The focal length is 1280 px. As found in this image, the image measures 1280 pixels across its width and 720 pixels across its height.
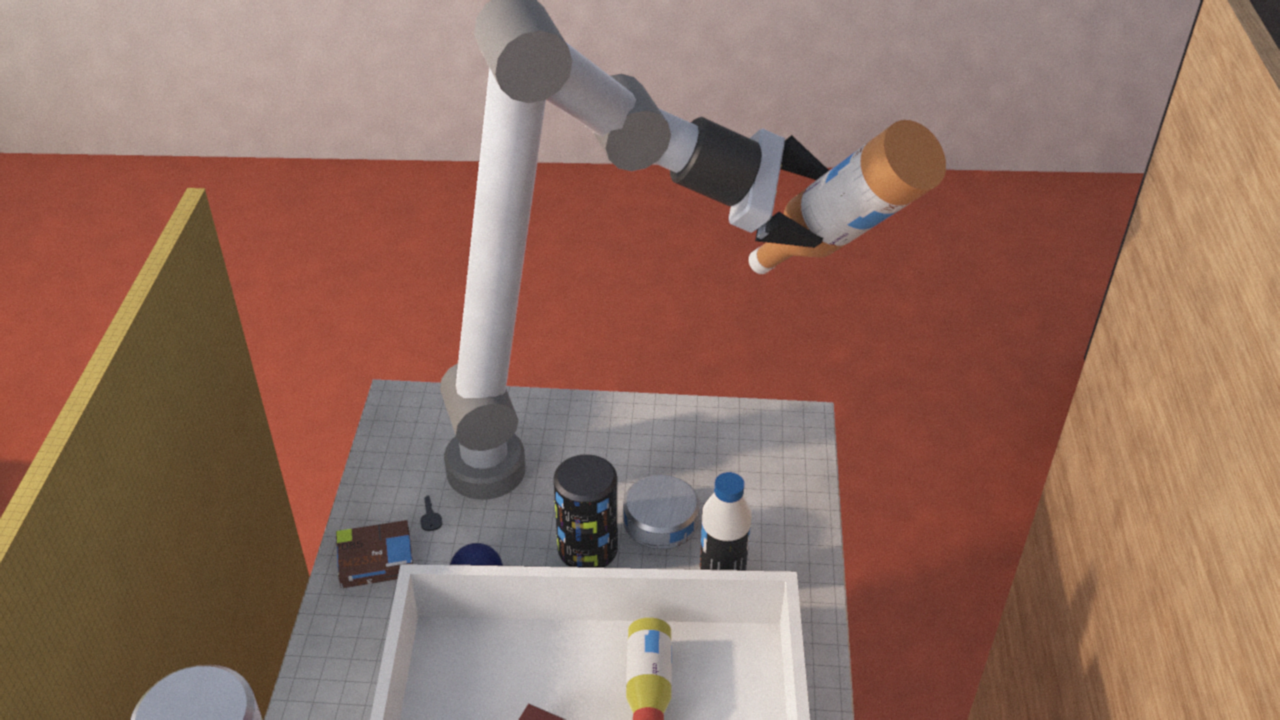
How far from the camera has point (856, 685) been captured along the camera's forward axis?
2380 millimetres

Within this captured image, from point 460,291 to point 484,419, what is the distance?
187.5cm

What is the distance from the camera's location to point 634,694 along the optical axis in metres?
1.227

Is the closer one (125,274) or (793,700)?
(793,700)

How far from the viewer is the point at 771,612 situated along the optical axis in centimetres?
131.9

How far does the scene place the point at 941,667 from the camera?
2.410 meters

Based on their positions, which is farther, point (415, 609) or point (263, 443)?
point (263, 443)

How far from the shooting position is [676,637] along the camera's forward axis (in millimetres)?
1318

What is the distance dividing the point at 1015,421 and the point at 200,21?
2.303 m

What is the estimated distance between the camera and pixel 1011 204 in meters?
3.507

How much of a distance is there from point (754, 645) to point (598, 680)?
6.47 inches

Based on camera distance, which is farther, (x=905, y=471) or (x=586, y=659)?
(x=905, y=471)

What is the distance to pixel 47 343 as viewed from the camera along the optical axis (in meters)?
3.064

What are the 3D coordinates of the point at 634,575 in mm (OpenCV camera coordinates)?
(-6, 217, 1286)

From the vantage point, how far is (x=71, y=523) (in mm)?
1163

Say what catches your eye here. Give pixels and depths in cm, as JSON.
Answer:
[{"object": "box", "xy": [372, 553], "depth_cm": 137.4}, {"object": "key", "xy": [430, 517], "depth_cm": 143.4}]

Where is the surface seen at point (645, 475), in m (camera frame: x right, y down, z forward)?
(0.006, 0.134, 1.487)

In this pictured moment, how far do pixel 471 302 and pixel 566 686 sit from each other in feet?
1.302
